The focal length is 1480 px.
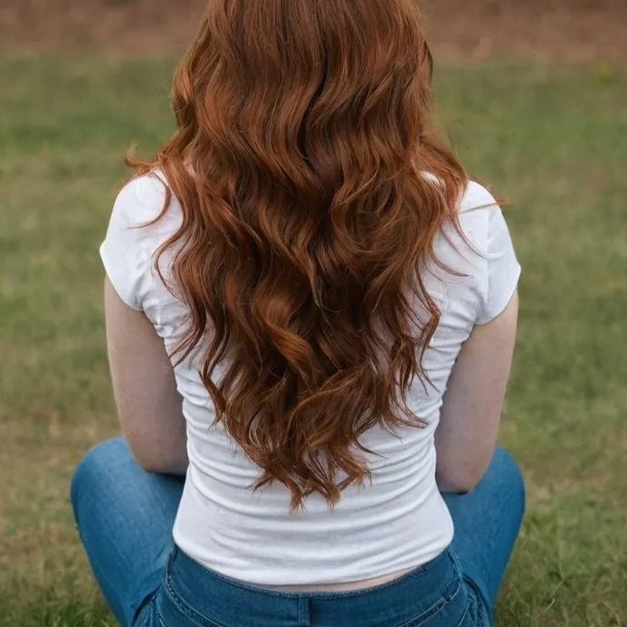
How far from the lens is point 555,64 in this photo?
919cm

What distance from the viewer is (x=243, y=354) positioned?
2.12 metres

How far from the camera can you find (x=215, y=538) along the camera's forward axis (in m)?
2.29

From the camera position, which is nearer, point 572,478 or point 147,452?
point 147,452

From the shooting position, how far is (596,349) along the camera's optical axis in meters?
4.75

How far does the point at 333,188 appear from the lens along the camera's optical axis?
6.79ft

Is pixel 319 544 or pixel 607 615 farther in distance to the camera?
pixel 607 615

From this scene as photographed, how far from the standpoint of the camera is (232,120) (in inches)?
81.9

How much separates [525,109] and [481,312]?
6003 millimetres

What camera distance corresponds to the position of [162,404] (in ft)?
7.97

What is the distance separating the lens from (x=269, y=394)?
212cm

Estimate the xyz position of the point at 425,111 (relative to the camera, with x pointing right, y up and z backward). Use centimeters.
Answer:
(16, 30, -217)

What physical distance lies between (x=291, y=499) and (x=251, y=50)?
660 mm

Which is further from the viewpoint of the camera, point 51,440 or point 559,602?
point 51,440

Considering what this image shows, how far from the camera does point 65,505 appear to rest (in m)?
3.75

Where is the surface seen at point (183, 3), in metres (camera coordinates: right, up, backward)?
(-0.93, 2.22, -10.54)

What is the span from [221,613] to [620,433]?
2111 mm

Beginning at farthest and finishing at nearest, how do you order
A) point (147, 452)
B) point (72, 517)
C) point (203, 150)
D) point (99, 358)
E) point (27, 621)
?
point (99, 358), point (72, 517), point (27, 621), point (147, 452), point (203, 150)

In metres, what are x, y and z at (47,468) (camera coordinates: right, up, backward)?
(-0.71, -0.41, -3.96)

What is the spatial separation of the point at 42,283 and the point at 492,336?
331 centimetres

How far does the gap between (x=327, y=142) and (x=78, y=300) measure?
323cm

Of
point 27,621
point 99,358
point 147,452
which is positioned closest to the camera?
point 147,452

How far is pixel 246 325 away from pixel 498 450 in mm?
902
